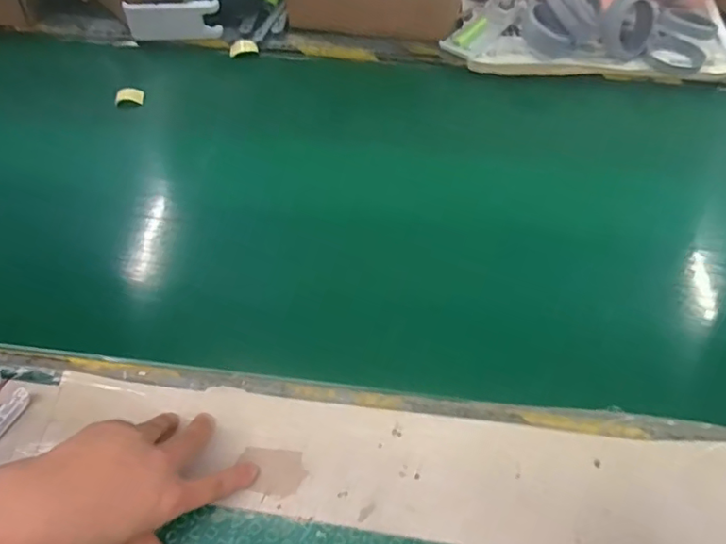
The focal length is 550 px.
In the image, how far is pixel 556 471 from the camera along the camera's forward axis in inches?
15.09

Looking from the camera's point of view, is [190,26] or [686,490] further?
[190,26]

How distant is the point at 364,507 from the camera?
14.10 inches

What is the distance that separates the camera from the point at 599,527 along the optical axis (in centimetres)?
36.4

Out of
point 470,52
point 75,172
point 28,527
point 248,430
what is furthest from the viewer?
point 75,172

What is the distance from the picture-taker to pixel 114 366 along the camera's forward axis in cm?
41.5

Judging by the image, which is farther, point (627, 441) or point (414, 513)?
point (627, 441)

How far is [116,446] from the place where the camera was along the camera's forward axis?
290 millimetres

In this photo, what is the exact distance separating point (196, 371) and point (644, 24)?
1.968 ft

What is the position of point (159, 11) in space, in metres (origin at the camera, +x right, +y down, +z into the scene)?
(-0.233, -0.290, 0.640)

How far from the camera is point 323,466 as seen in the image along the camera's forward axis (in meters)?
0.375

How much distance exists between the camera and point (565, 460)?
0.388 m

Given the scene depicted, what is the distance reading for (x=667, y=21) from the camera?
2.239ft

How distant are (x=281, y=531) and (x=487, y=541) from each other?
0.136 meters

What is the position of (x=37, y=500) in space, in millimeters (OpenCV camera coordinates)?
(-158, 111, 245)

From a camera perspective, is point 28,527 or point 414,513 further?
point 414,513

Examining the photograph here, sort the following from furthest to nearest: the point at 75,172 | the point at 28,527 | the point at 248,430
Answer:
the point at 75,172 > the point at 248,430 > the point at 28,527

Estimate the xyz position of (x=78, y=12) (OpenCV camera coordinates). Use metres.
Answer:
(-0.352, -0.315, 0.688)

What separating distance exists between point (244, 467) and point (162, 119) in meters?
0.614

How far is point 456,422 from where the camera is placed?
0.399 m

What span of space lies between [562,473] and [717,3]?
618 millimetres

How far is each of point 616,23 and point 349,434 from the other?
1.734ft

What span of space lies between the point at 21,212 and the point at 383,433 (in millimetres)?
502
